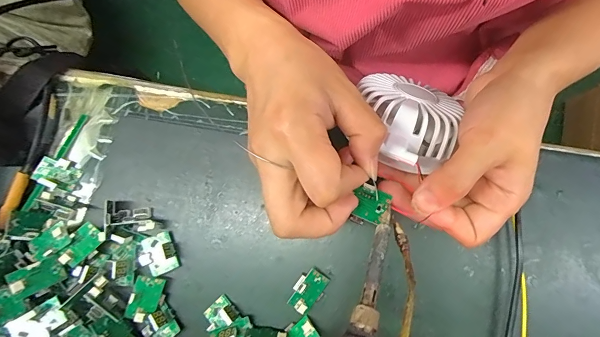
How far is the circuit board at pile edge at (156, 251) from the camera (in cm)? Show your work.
Opposite edges: (149, 236), (163, 274)
Real span ≈ 3.2 cm
Span in pixels = √((163 − 149)² + (274 − 236)²) = 40 px
Focal length ≈ 360 px
Distance from the camera = focal length × real span / span in pixels = 360 × 3.2 / 40 = 28.8 cm
